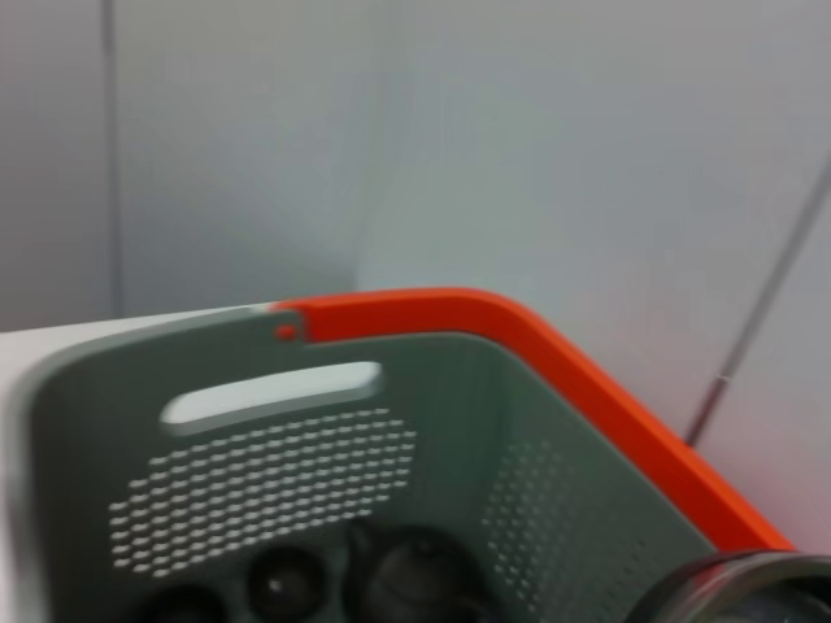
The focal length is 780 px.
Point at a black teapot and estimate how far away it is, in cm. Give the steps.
Location: (410, 574)
Edge pixels: (347, 571), (479, 571)
Span in pixels = 479 - 347 = 132 px
True span ≈ 7.9 cm
Distance = focal length · true span / span in pixels = 780 · 7.9 / 132 = 46.7 cm
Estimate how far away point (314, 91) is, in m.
0.638
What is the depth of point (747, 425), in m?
0.355
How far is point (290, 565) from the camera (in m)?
0.457
